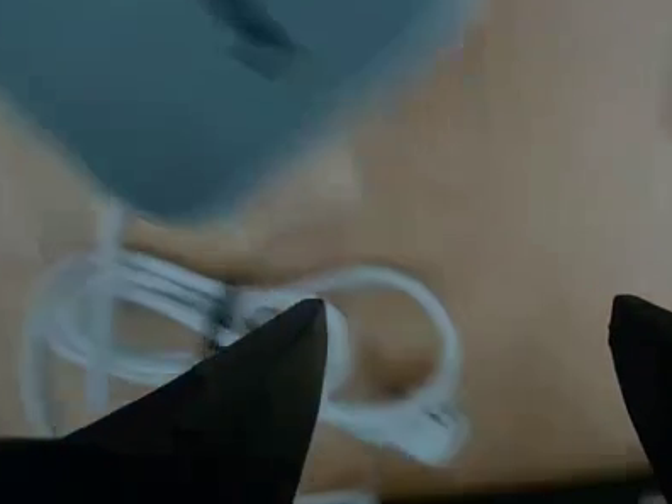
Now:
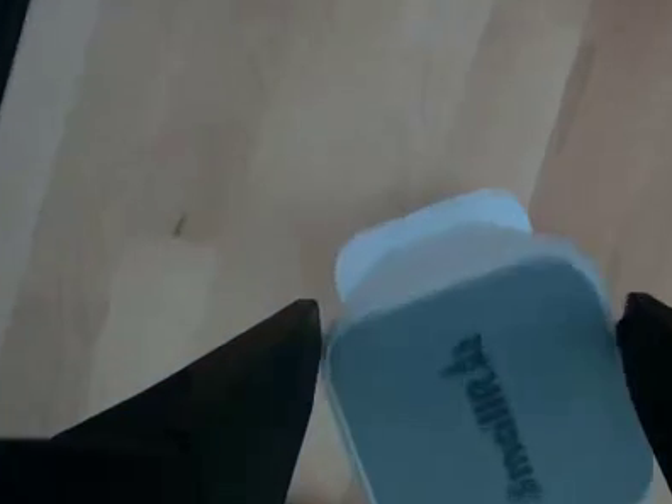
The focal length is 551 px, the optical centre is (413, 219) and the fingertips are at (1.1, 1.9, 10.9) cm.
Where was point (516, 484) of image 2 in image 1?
[245, 40]
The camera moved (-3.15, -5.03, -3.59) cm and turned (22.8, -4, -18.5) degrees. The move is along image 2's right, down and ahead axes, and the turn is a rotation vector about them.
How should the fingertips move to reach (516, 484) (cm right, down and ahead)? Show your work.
Match in image 1: (245, 40)
Lens distortion: small
Corrected for the turn = (245, 40) rotated by (-22.8, 4, 18.5) degrees = (321, 228)
Parallax in y = 228 - 484 = -256 px
Pixels from centre = 228 - 219 = 9 px
Depth = (focal length × move down - pixels from centre × move ahead) / parallax = (551 × (-5.03) - 9 × (-3.59)) / (-256) = (-2771.53 - (-32.31)) / (-256) = -2739.22 / (-256) = 10.7 cm
Right of the camera = (x - centre x) × depth / focal length = (516 - 413) × 10.7 / 551 = 2.0 cm
Down from the camera = (y - centre y) × depth / focal length = (484 - 219) × 10.7 / 551 = 5.1 cm
From the fingertips = (right, down, depth) - fingertips = (2.0, 5.1, 10.7) - (1.1, 1.9, 10.9) = (0.9, 3.2, -0.2) cm
Is that point where the fingertips would close? no
